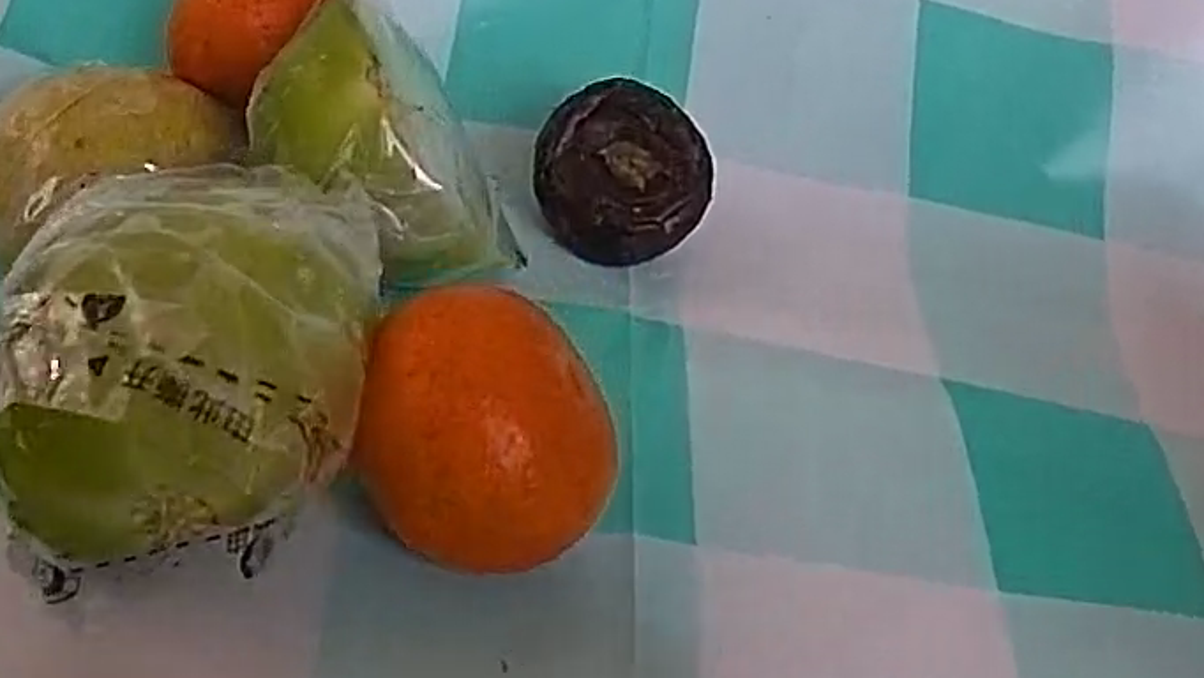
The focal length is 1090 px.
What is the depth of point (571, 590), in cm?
16.6
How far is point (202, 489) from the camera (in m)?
0.125
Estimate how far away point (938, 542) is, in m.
0.191
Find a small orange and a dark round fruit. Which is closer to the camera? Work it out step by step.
Small orange: pixel (482, 447), depth ≈ 14.2 cm
Dark round fruit: pixel (620, 161), depth ≈ 21.4 cm
Comparison: 14.2 < 21.4
Closer: small orange
